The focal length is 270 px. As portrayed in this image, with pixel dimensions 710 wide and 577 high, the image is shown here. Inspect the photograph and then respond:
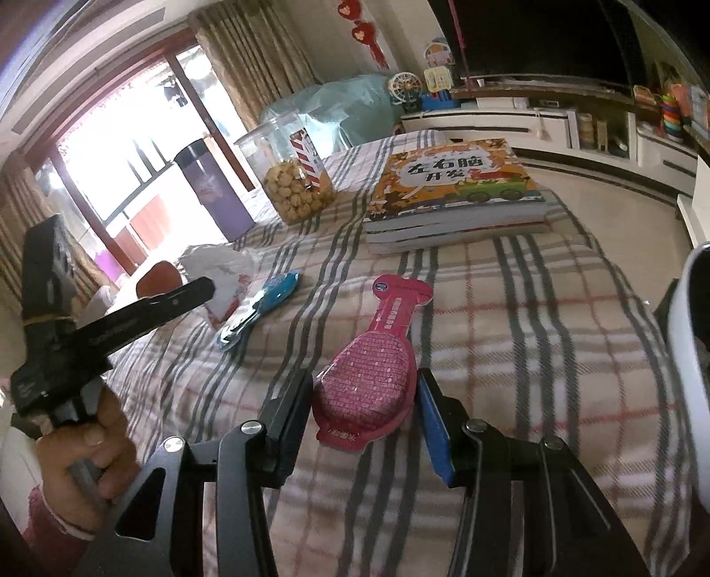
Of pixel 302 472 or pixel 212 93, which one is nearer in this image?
pixel 302 472

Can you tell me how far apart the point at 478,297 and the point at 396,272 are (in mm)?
70

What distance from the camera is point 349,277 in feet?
0.74

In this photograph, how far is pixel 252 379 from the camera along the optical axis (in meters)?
0.19

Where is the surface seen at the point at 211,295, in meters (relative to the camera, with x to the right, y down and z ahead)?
(-0.117, -0.007, 0.190)

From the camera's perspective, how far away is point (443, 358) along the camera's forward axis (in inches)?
5.45

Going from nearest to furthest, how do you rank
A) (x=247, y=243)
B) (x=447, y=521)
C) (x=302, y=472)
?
(x=447, y=521)
(x=302, y=472)
(x=247, y=243)

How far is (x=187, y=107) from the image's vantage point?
192.0cm

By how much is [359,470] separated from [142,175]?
11.226 ft

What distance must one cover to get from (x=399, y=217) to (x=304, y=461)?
189 mm

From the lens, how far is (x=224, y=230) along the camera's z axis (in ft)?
1.40

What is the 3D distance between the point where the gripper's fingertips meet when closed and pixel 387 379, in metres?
0.03

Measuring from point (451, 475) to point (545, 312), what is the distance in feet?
0.36

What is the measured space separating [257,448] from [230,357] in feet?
0.58

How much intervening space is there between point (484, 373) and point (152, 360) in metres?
0.38

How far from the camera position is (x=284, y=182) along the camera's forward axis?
0.33 metres

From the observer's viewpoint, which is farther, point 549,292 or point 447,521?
point 549,292

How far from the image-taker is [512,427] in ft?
0.32

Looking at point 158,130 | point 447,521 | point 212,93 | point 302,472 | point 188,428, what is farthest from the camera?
point 158,130

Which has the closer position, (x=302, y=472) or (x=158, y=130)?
(x=302, y=472)

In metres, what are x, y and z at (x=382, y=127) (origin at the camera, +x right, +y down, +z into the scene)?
(0.143, -1.165, 1.526)

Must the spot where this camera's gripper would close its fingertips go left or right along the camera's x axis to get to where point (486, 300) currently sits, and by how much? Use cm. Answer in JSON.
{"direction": "right", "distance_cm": 7.3}

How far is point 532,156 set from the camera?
3.672 feet

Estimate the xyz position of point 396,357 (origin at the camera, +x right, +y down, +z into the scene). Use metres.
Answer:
(0.015, 0.022, 0.114)

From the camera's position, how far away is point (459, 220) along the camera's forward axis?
0.641 ft

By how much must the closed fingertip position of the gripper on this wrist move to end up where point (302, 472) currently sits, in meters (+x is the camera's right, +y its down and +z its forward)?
(-0.034, 0.058, 0.001)

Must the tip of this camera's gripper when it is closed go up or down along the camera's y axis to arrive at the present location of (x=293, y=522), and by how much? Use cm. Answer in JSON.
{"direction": "down", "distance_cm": 8.2}
